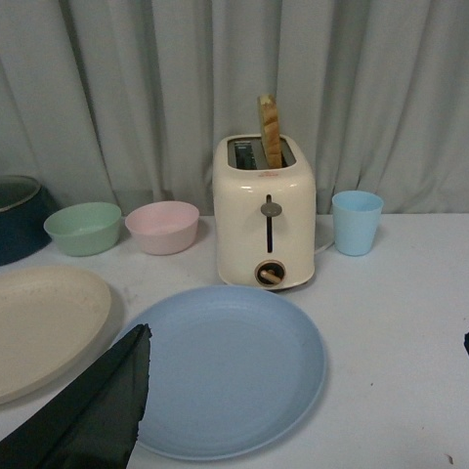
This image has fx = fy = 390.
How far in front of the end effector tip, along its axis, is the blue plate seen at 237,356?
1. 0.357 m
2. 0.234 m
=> 2
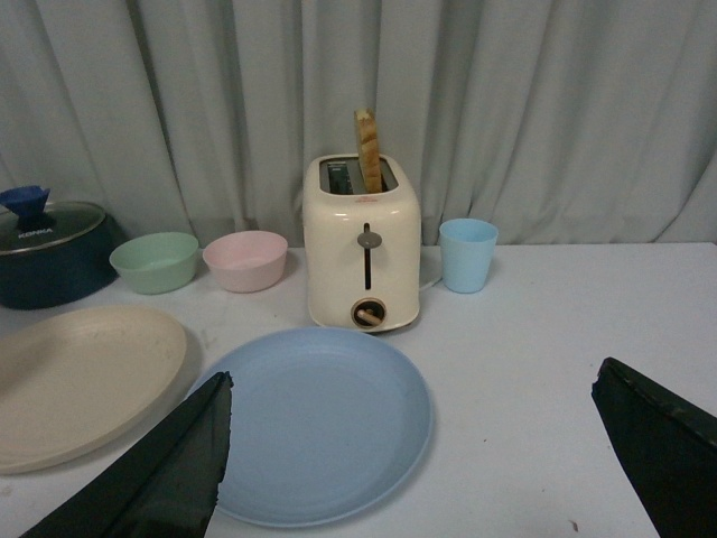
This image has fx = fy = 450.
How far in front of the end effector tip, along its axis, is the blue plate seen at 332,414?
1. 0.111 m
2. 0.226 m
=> 2
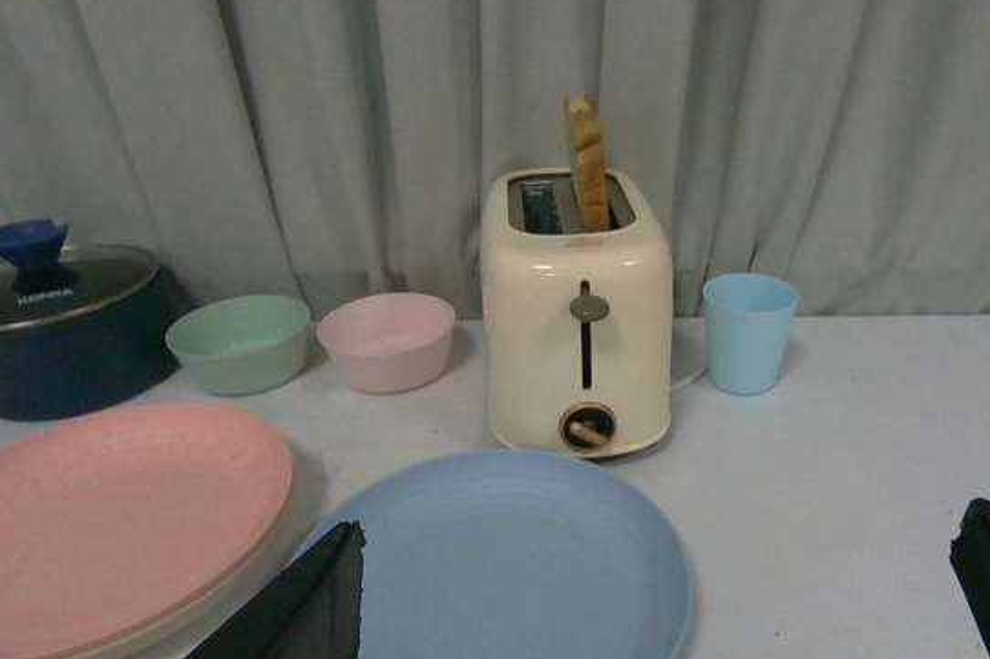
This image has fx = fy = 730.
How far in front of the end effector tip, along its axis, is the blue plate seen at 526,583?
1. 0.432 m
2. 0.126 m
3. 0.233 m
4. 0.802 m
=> 3
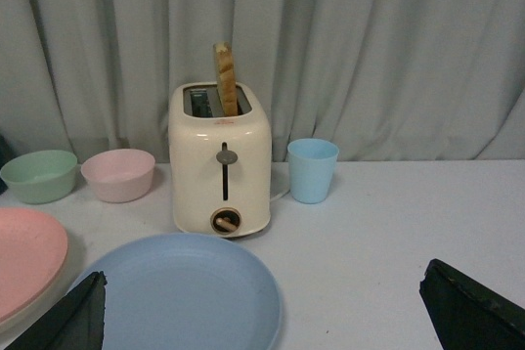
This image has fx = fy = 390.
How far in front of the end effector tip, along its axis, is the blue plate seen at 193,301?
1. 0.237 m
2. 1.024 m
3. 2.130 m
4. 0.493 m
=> 1
